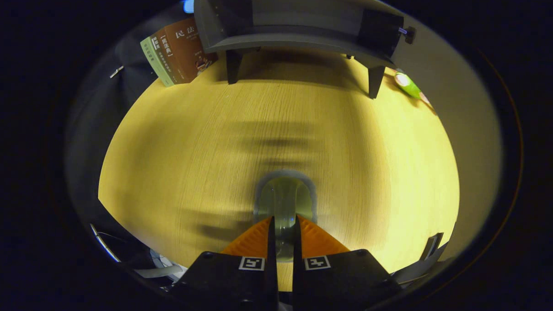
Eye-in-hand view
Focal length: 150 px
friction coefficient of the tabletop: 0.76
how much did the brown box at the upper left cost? i can't tell its price from the photo.
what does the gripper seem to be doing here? reaching for a clear cup-like object
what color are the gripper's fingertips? orange
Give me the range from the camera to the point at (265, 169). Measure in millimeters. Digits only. 203
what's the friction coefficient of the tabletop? the tabletop's friction coefficient is 0.76.
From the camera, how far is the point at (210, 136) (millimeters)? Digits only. 238
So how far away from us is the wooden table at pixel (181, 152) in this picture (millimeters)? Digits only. 231
